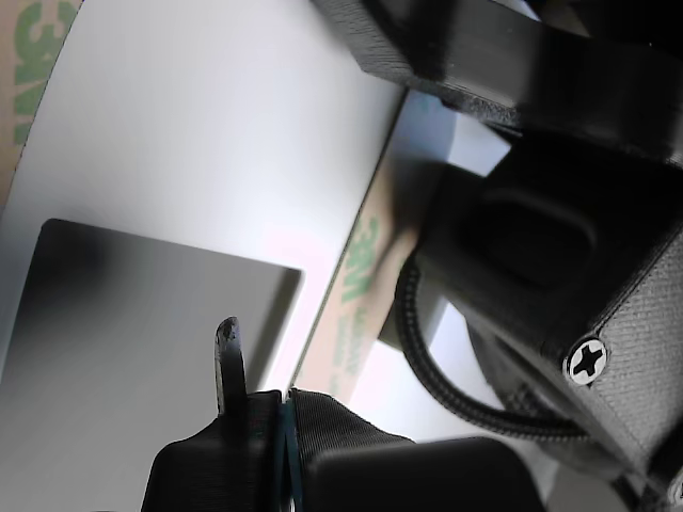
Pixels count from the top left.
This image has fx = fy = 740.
Nearer to camera: point (564,431), or point (661,112)? Answer in JSON. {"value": "point (661,112)"}
What depth would a depth sensor at the camera report for point (281,208) in cm? A rough figure will do. Answer in JSON. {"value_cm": 16}
How far is point (181,286) from me, looking through this camera in cm? A rough figure will do. Answer in JSON. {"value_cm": 15}
